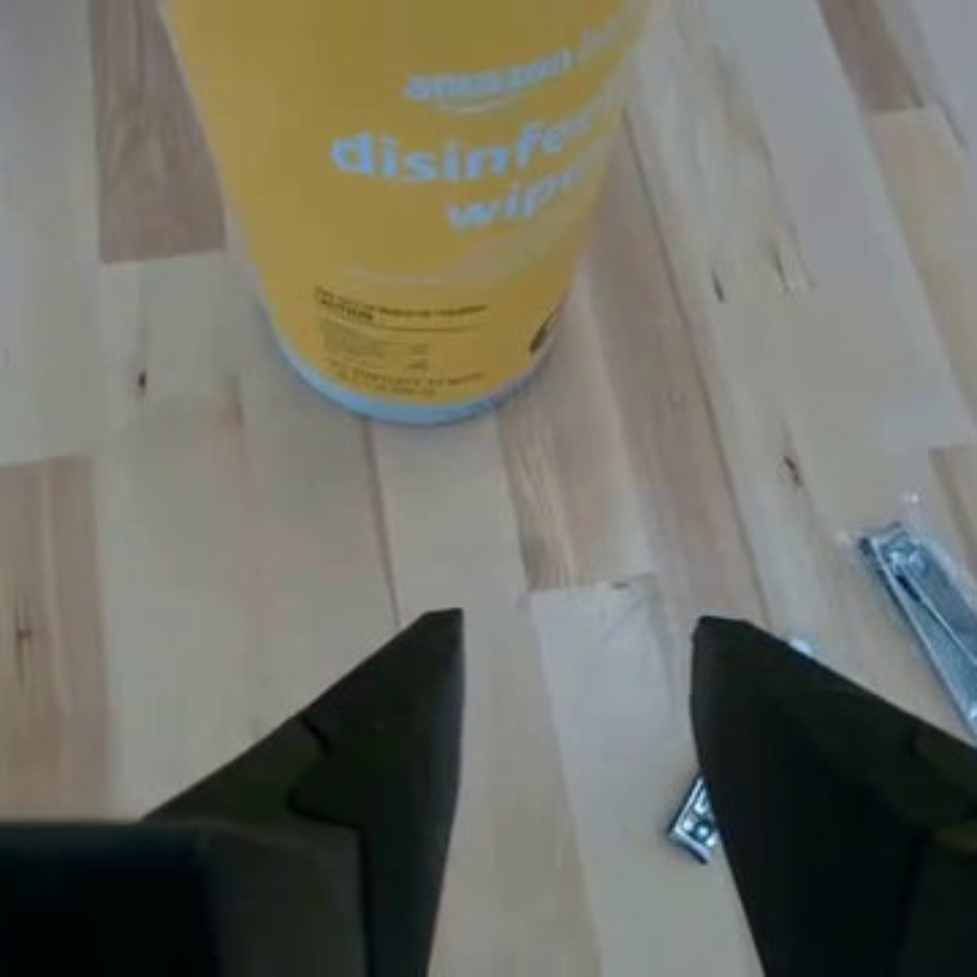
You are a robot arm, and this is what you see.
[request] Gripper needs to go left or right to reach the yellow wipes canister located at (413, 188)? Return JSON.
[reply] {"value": "left"}
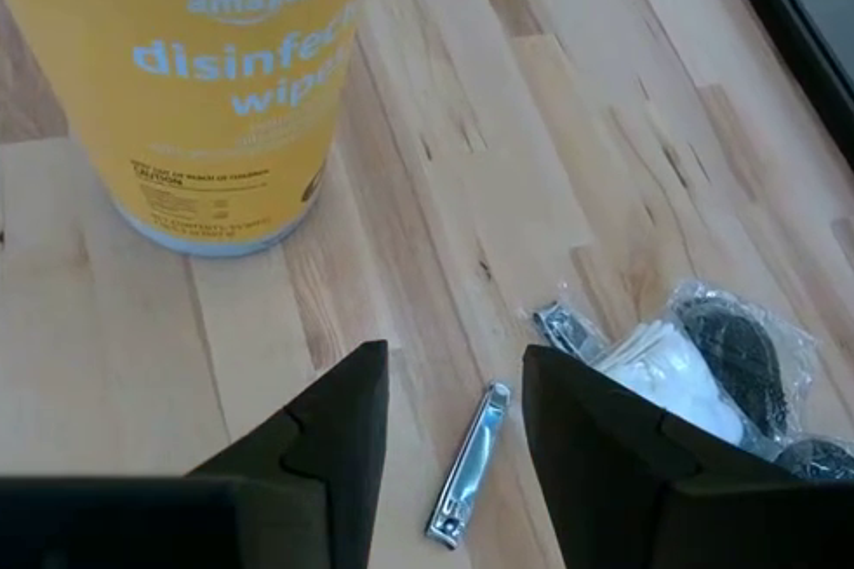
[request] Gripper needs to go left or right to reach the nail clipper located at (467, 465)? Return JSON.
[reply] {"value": "right"}
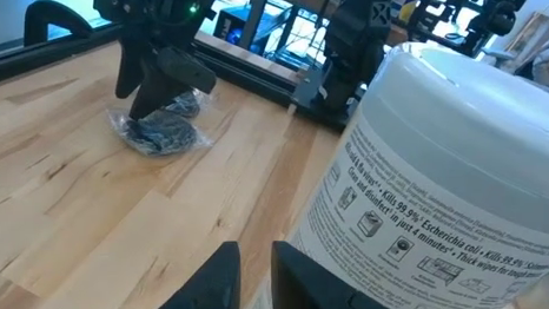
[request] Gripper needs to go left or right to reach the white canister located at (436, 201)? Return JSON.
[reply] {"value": "right"}
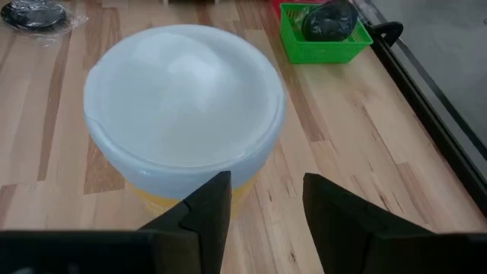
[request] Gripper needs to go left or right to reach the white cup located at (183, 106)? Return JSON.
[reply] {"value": "left"}
